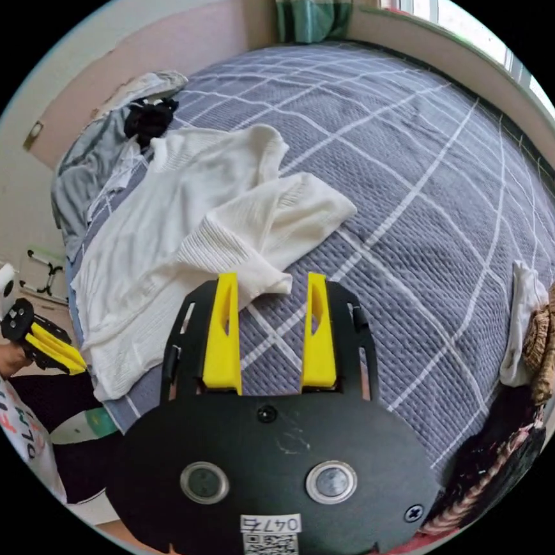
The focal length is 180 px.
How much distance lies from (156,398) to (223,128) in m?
0.584

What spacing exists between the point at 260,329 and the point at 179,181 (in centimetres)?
32.8

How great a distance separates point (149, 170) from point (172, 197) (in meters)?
0.143

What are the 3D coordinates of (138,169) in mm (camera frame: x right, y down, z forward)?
(-401, -307, 362)

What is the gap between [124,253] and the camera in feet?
0.959

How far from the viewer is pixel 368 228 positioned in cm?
23.2

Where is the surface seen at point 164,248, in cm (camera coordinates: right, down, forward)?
(-19.8, -5.0, 27.4)

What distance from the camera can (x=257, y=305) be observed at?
0.793 feet

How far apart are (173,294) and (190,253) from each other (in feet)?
0.237

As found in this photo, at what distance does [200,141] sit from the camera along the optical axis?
322 mm

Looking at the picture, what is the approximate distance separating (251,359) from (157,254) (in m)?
0.240

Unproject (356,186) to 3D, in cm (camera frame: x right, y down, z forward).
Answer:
(13.0, -15.0, 25.6)

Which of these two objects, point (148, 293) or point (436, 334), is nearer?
point (436, 334)

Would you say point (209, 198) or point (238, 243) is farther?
point (209, 198)

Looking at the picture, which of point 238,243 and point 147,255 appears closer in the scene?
point 238,243

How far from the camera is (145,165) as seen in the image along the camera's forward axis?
1.173 feet

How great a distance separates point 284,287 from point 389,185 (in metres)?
0.250

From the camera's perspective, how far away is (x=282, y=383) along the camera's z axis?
20.6cm

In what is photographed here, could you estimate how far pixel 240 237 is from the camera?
0.778 ft

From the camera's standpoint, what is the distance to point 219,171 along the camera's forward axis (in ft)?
0.934

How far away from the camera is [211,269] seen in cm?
23.0
